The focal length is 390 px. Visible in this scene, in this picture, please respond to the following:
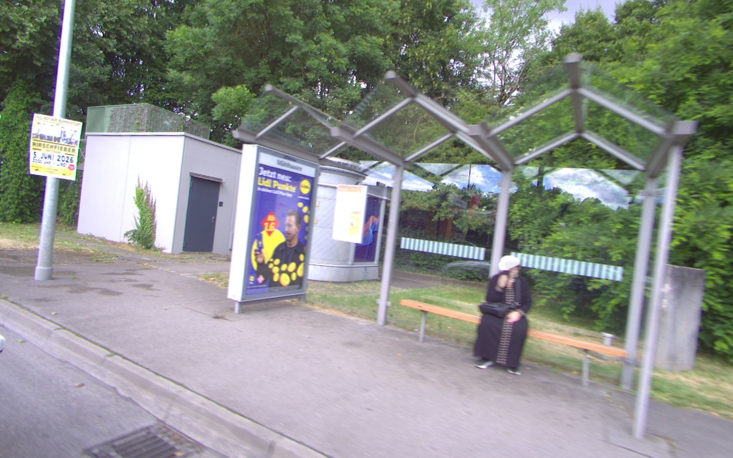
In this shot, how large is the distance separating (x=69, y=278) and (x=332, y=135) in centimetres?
502

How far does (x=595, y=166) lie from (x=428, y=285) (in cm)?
560

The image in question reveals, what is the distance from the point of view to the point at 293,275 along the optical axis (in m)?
6.02

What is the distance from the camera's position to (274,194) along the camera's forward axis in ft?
18.2

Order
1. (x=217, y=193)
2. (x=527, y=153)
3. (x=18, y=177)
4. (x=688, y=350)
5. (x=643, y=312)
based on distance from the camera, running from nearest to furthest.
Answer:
(x=643, y=312)
(x=527, y=153)
(x=688, y=350)
(x=217, y=193)
(x=18, y=177)

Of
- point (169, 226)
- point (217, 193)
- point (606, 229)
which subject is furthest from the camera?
point (217, 193)

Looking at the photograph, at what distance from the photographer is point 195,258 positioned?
11423 mm

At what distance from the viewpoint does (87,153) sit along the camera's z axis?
45.7 ft

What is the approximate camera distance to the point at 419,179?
14220mm

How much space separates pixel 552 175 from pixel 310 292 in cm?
662

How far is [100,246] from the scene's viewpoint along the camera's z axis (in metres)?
11.4

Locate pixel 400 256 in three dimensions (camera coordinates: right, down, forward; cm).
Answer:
(142, 110, 1619)

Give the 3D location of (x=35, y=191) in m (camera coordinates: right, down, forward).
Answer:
(-12.62, -1.38, 15.23)

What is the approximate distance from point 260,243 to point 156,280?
2.92 m

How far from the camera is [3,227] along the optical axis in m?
12.9

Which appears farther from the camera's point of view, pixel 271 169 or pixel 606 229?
pixel 606 229

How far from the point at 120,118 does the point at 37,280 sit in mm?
10096

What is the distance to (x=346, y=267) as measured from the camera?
9649 millimetres

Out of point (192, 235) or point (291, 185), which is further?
point (192, 235)

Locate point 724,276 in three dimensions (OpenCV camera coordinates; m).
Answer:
(5.47, 0.69, 5.88)

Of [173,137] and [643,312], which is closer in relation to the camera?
[643,312]

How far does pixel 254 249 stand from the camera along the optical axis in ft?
17.4

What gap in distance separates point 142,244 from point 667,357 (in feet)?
41.5
